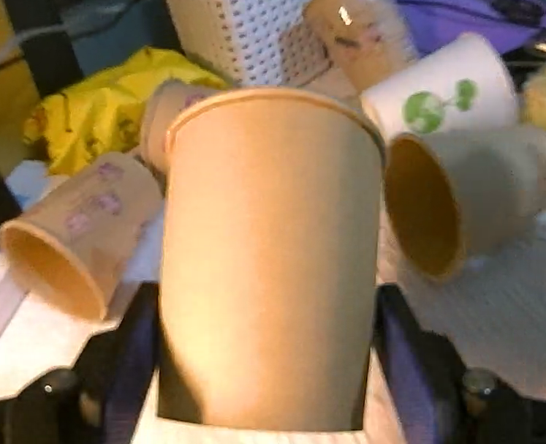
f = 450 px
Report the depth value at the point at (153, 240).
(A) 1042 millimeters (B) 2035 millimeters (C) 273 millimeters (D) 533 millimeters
C
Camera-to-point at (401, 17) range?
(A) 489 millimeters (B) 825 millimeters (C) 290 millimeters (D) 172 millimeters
C
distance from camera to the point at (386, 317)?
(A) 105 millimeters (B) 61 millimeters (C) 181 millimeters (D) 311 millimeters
A
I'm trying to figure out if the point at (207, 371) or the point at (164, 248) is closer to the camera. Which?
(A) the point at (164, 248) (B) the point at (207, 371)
B
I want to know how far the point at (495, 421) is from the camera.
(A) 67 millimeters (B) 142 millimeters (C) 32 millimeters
A
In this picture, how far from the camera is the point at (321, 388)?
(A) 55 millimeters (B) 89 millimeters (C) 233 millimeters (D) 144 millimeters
B
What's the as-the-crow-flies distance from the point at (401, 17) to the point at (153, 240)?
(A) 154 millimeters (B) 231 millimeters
B
